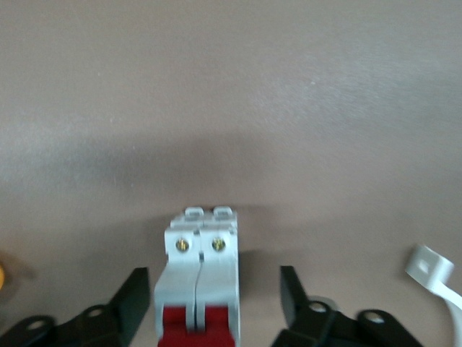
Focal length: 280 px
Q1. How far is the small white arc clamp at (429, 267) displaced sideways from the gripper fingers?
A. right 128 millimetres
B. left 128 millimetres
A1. A. right 128 millimetres

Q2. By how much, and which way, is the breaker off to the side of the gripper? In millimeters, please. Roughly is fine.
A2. Left 5 millimetres.

